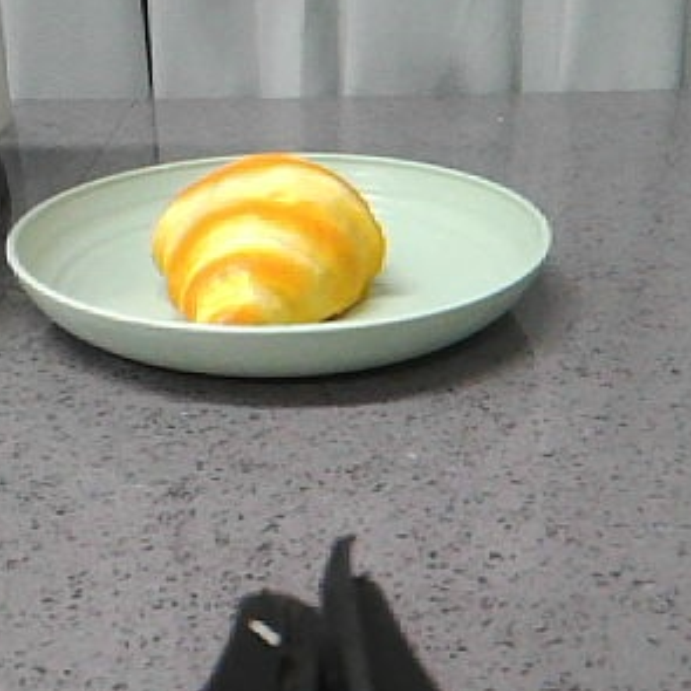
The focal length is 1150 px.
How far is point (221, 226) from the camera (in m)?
0.385
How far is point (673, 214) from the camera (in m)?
0.517
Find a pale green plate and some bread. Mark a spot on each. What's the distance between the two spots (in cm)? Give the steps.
Pale green plate: at (469, 242), depth ≈ 45.3 cm
Bread: at (265, 242), depth ≈ 37.7 cm
Difference across the image ≈ 7.9 cm
Depth difference = 45.3 − 37.7 = 7.6 cm
Total distance = √(difference across the image² + depth difference²) = √(7.9² + 7.6²) = 11.0 cm
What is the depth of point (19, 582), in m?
0.276
